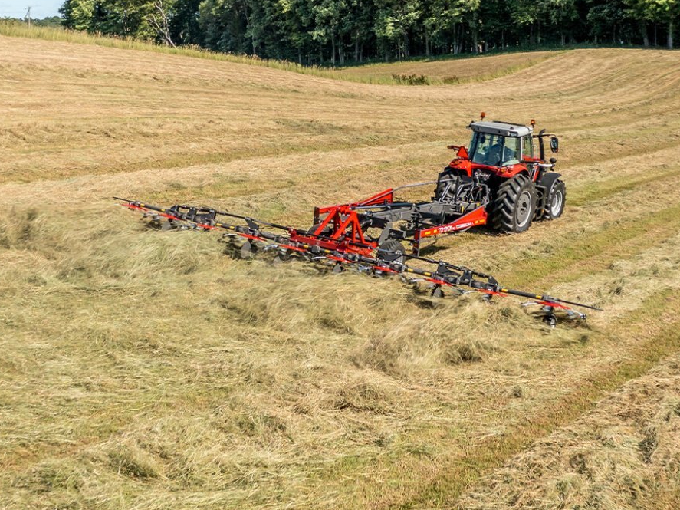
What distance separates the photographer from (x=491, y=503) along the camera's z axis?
5509mm

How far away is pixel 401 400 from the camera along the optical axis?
283 inches

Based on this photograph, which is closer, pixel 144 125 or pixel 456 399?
pixel 456 399

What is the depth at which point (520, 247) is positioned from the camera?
1279 cm

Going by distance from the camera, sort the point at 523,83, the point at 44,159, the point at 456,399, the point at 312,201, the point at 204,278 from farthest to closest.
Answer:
the point at 523,83, the point at 44,159, the point at 312,201, the point at 204,278, the point at 456,399

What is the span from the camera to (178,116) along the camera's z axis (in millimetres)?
25156

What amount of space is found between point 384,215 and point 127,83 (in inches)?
845

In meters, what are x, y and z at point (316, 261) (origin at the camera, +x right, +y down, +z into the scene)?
(-0.35, 0.11, 11.22)

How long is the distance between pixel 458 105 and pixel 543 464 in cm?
2995

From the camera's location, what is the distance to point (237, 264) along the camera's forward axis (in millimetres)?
11403

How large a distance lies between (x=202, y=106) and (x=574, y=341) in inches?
851

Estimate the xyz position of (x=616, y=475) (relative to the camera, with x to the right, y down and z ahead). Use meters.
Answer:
(2.26, 1.81, 5.77)

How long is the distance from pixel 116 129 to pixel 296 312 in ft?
51.0

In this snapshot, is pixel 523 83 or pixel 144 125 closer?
pixel 144 125

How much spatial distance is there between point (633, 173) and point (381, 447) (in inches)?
618

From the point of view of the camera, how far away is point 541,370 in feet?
25.8

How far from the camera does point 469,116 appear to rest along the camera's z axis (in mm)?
30723

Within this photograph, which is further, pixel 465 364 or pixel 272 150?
pixel 272 150

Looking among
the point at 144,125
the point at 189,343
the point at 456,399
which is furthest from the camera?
the point at 144,125

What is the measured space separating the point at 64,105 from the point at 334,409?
21.2 meters

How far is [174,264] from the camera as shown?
1135 centimetres

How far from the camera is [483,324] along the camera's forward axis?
8750 mm

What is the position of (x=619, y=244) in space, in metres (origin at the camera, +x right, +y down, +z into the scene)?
(5.09, -0.20, 12.95)
